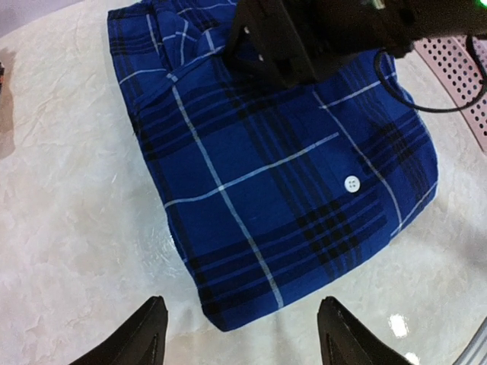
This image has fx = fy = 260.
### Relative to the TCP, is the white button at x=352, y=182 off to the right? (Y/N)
Y

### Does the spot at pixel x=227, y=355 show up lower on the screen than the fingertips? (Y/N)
Y

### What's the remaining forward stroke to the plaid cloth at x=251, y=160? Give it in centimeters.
11.5 centimeters

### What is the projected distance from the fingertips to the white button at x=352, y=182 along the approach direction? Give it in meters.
0.105 meters

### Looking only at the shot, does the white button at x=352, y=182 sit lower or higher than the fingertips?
higher

